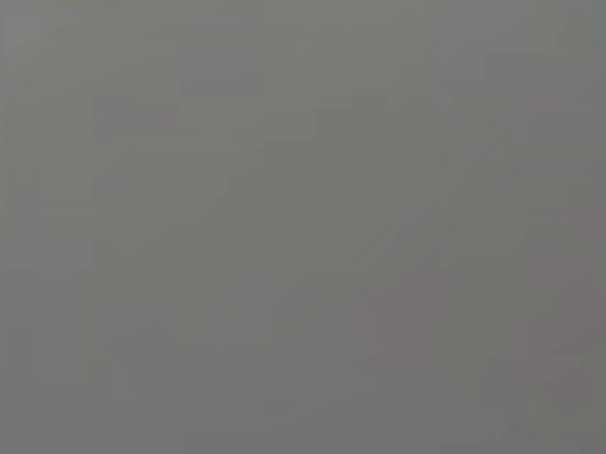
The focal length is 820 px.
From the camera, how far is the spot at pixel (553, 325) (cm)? 40.0 centimeters
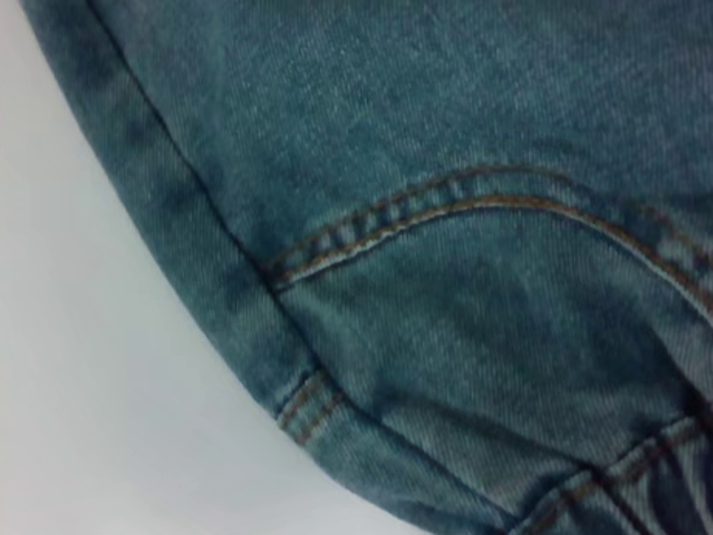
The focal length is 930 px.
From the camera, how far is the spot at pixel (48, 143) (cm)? 25.3 centimeters
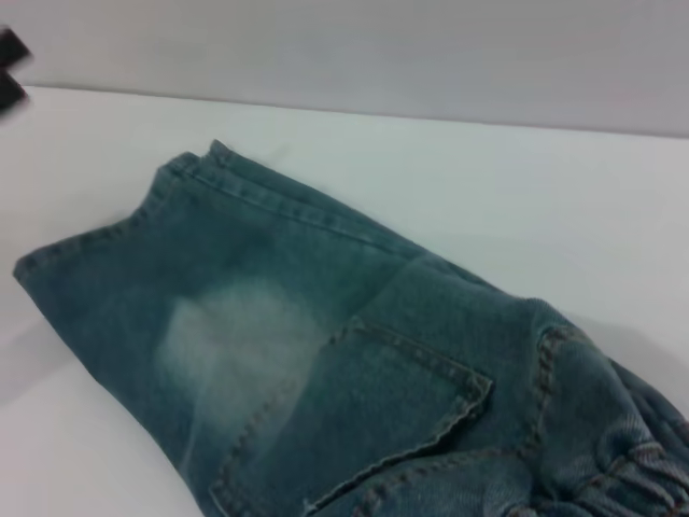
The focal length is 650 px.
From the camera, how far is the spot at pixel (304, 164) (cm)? 51.4 centimeters
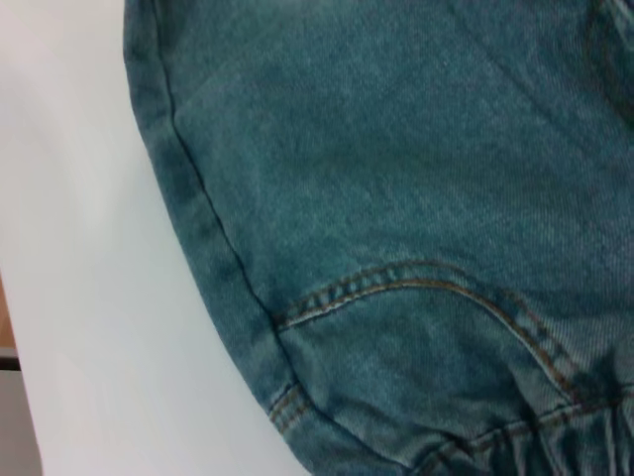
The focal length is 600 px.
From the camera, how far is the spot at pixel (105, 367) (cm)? 25.9 centimeters
